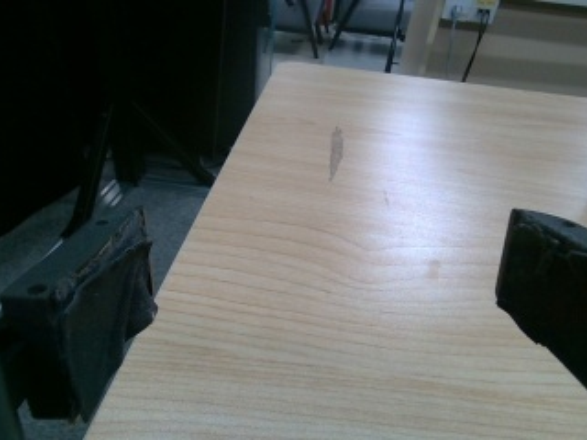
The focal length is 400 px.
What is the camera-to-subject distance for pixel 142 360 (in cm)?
14.2

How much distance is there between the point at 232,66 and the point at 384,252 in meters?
0.905

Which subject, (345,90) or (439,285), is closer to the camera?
(439,285)

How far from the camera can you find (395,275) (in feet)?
0.631

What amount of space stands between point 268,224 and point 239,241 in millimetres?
21

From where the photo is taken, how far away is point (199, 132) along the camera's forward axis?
105.2cm

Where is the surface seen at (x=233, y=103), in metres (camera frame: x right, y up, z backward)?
(-0.157, 0.307, -1.046)

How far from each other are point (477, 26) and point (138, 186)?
3.400 feet

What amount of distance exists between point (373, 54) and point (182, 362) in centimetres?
230.3

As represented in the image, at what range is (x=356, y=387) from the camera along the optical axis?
14.2cm

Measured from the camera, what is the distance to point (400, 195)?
25.3cm

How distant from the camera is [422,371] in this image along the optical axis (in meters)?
0.151

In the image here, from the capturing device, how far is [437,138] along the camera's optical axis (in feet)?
1.091

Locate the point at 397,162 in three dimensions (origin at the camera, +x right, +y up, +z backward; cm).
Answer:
(7.5, 4.2, -28.9)

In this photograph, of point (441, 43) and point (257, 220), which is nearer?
point (257, 220)

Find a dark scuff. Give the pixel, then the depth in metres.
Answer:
(336, 153), 0.291 metres

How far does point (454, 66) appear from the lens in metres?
1.176
